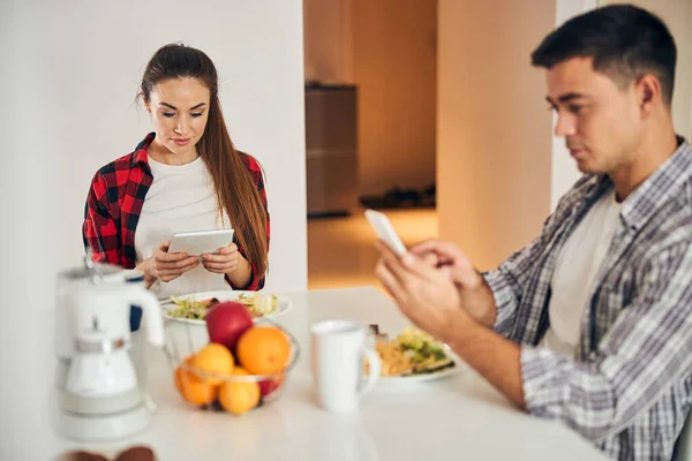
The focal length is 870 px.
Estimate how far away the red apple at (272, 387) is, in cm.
133.0
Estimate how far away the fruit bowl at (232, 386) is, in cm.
130.8
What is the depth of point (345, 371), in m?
1.317
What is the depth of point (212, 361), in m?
1.292
